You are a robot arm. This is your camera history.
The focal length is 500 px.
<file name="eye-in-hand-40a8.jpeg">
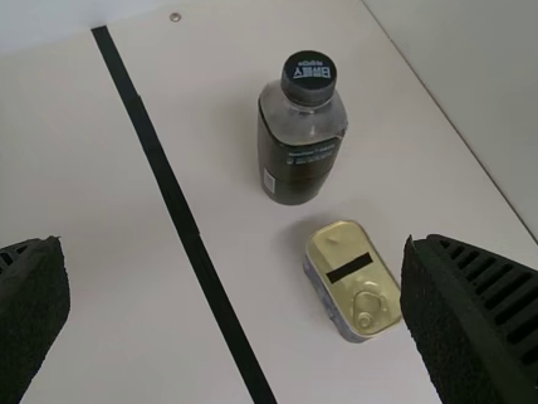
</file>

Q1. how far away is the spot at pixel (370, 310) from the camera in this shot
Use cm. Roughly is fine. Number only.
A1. 41

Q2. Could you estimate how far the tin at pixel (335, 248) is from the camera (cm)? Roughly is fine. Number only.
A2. 43

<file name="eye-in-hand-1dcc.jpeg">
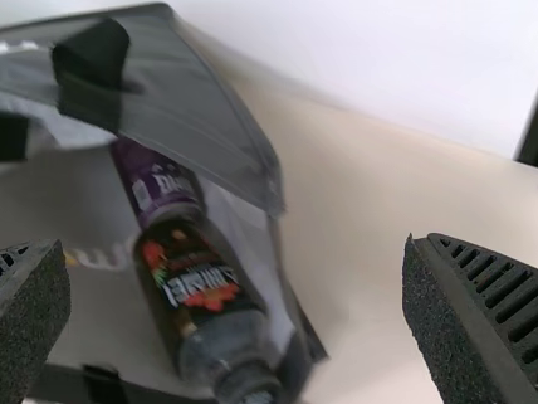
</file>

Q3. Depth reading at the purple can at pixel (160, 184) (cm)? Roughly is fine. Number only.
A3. 42

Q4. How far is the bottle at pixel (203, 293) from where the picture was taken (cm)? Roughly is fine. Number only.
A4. 34

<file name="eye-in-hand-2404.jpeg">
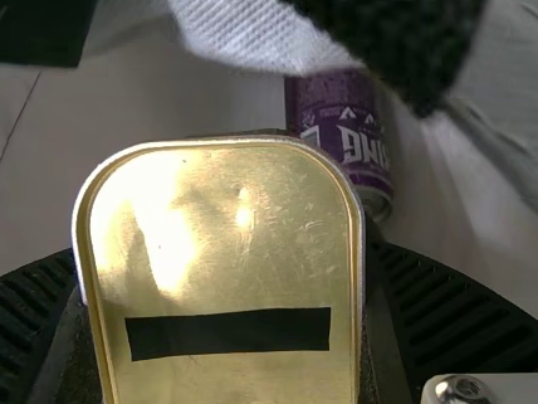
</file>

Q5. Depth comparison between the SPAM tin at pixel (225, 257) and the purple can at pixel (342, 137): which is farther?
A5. purple can

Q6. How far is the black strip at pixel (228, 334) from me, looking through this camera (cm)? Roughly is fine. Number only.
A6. 10

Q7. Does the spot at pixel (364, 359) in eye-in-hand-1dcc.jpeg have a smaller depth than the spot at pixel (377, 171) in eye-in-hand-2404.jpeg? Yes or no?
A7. no

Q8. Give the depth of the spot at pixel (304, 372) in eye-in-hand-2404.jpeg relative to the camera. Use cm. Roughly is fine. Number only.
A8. 10

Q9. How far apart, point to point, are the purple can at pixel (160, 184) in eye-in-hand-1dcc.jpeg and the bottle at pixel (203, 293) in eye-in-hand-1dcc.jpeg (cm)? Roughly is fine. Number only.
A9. 12

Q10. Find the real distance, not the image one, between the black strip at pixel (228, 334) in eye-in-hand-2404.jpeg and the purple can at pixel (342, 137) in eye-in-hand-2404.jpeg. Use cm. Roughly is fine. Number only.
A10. 17

